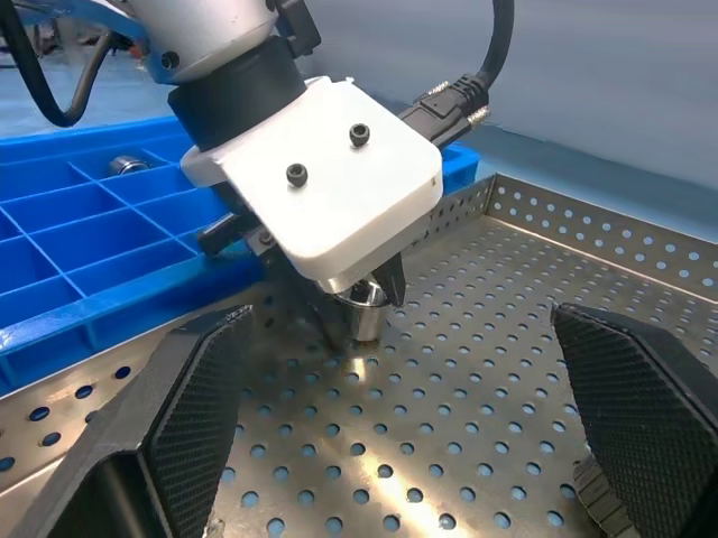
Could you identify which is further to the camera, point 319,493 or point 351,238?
point 319,493

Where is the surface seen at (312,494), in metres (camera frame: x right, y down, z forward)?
(-0.016, 0.090, 0.175)

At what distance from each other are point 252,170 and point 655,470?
0.399 feet

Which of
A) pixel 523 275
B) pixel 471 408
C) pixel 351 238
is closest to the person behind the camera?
pixel 351 238

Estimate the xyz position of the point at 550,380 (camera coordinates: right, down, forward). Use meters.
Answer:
(0.104, 0.059, 0.232)

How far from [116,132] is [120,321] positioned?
263 millimetres

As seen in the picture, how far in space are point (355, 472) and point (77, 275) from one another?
16.6 cm

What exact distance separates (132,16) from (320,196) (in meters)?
0.09

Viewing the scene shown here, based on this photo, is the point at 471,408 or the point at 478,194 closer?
the point at 471,408

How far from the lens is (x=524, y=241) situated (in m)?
0.36

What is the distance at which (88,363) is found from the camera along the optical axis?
17.3 cm

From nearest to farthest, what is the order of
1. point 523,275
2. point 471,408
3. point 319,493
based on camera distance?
point 319,493 < point 471,408 < point 523,275

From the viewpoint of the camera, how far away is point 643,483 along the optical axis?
0.229 feet

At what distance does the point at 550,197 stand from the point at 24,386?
0.35 m

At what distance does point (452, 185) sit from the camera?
35.3 centimetres

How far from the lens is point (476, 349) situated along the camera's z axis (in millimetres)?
248

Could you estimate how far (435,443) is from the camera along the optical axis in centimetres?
19.7

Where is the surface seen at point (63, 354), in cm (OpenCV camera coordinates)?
(-11.3, 3.3, 17.0)

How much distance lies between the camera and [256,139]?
146 mm

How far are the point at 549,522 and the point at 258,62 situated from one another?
0.664 ft

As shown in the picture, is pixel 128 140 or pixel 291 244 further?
pixel 128 140

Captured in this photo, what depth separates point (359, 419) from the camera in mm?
204

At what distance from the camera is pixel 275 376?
8.72 inches
